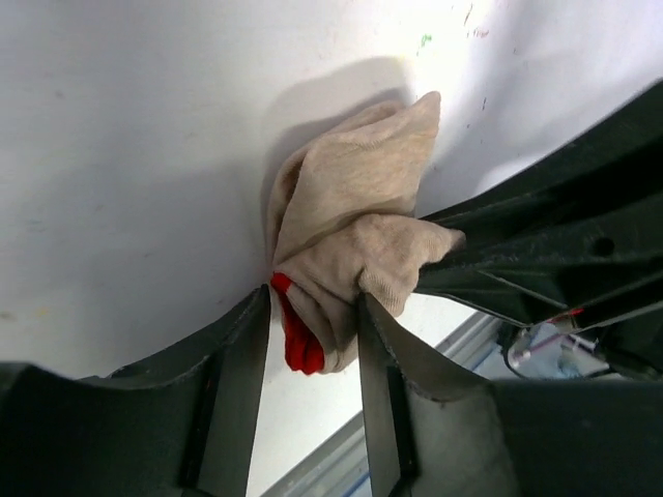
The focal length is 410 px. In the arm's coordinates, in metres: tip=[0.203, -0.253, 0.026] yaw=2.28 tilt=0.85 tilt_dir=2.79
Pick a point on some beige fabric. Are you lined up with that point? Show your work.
Beige fabric: pixel (344, 238)
Spot straight below the gripper: (313, 299)
Gap right in the picture ≈ 0.016 m
Gap up in the picture ≈ 0.019 m
Picture right, in the arm's axes = (cos(yaw), sin(yaw)) = (cos(2.28), sin(2.28)) = (-0.651, 0.759)
Picture up, in the arm's axes = (-sin(yaw), cos(yaw)) = (-0.759, -0.651)
Move = gap right × picture right + gap up × picture up = 0.016 × (-0.651, 0.759) + 0.019 × (-0.759, -0.651) = (-0.025, 0.000) m
Target = tip + move = (0.203, -0.253) + (-0.025, 0.000) = (0.178, -0.253) m
Distance to move = √((-0.025)² + 0.000²) = 0.025 m
Lined up (within 0.02 m)? 0.025 ≥ 0.02, so no
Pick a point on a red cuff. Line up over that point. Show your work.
Red cuff: pixel (305, 354)
Spot straight below the gripper: (313, 299)
Gap right in the picture ≈ -0.009 m
Gap up in the picture ≈ -0.017 m
Picture right, in the arm's axes = (cos(yaw), sin(yaw)) = (cos(2.28), sin(2.28)) = (-0.651, 0.759)
Picture up, in the arm's axes = (-sin(yaw), cos(yaw)) = (-0.759, -0.651)
Move = gap right × picture right + gap up × picture up = -0.009 × (-0.651, 0.759) + (-0.017) × (-0.759, -0.651) = (0.019, 0.004) m
Target = tip + move = (0.203, -0.253) + (0.019, 0.004) = (0.222, -0.249) m
Distance to move = √(0.019² + 0.004²) = 0.019 m
Lined up to begin with (within 0.02 m)? 0.019 < 0.02, so yes
